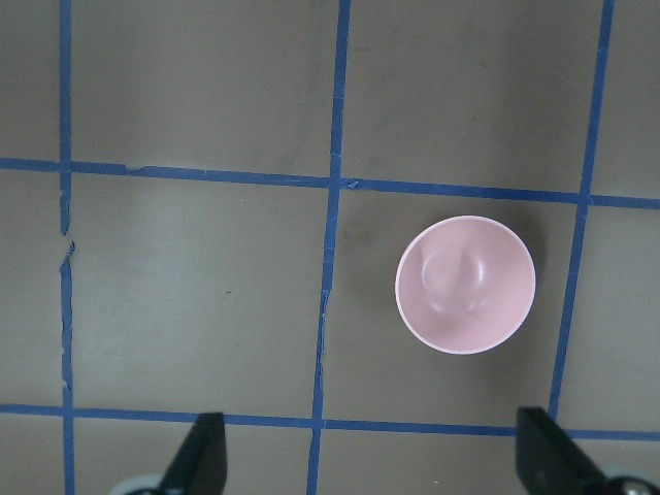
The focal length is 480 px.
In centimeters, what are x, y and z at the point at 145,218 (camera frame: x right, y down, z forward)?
(-17.0, -2.9, 44.0)

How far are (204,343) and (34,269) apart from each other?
0.562 feet

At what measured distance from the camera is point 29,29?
0.412m

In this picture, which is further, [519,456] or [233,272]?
[233,272]

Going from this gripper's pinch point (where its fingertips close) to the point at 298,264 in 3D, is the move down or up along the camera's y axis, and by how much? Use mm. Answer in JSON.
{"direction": "up", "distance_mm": 43}

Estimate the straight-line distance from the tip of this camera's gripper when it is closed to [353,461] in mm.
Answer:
360

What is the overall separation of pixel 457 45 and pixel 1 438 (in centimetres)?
57.3

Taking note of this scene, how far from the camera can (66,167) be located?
431 millimetres

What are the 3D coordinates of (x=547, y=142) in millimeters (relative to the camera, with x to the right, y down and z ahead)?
(199, -98, 441)

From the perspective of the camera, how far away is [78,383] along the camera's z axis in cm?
46.2

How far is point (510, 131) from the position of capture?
0.438m

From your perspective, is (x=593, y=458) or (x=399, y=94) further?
(x=593, y=458)

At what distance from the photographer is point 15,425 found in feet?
1.531

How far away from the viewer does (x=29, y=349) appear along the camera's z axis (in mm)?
455

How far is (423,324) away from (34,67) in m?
0.411

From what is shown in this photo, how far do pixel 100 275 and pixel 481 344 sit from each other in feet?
1.154

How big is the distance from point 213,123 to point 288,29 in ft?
0.344

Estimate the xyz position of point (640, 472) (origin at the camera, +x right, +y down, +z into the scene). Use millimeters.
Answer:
(323, 234, 496)

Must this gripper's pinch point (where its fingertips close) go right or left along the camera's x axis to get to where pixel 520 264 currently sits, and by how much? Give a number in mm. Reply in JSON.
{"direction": "right", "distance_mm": 150}

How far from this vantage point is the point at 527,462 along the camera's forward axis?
138 mm

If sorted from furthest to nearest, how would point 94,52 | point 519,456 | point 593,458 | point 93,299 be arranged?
point 593,458, point 93,299, point 94,52, point 519,456

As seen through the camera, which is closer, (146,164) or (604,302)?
(146,164)

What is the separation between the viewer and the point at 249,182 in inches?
17.23

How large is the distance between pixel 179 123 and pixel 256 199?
0.312 ft

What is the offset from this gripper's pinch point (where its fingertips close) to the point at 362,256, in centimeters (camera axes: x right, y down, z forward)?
(1.7, -5.1, 29.2)

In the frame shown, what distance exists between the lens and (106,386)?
1.520 ft

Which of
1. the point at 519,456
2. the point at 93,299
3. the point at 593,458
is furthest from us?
the point at 593,458
